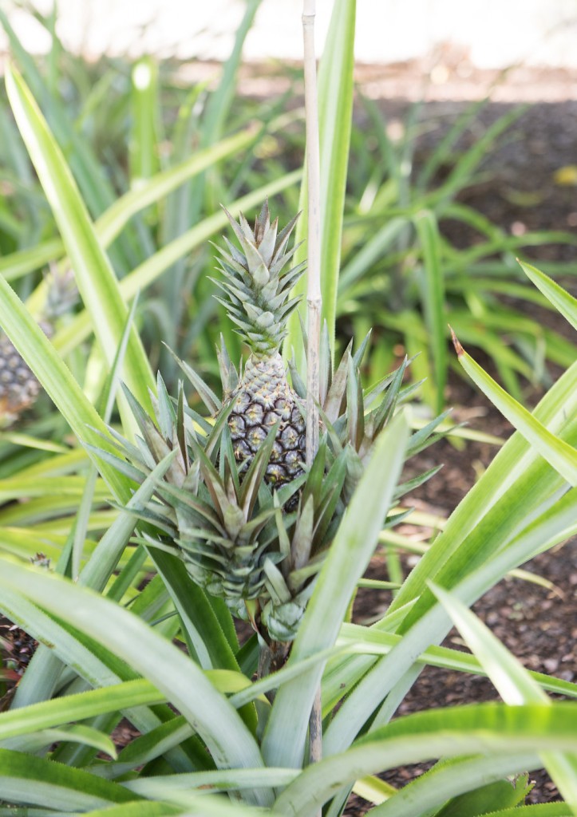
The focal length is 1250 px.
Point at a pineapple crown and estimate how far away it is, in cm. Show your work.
Pixel: (260, 280)
Edge pixels: (260, 353), (265, 202)
Span in the image = √((265 − 260)² + (353 − 202)²) = 151 px
Real span ≈ 12.8 cm
Depth = focal length × real span / span in the image = 1250 × 12.8 / 151 = 106.0 cm
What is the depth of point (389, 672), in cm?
104.5
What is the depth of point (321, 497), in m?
1.025
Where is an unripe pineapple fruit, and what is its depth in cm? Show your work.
Pixel: (262, 337)
Edge pixels: (265, 202), (274, 486)
Span in the image = √((274 − 265)² + (486 − 202)²) = 284 px
Real span ≈ 24.4 cm
Depth = focal length × real span / span in the image = 1250 × 24.4 / 284 = 107.4 cm
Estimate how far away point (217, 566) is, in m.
1.056
